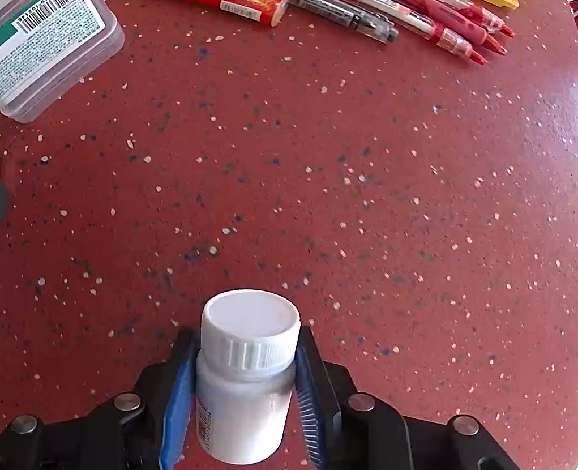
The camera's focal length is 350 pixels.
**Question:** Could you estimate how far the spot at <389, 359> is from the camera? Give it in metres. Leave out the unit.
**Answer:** 0.146

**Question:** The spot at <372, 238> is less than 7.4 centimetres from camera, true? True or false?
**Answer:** false

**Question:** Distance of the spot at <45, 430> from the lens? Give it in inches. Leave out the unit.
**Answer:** 2.3

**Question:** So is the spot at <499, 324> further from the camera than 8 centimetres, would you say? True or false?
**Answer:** true

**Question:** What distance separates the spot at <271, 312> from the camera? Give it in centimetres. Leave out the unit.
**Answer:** 10.1

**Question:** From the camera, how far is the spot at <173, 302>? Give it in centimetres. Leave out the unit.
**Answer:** 13.7

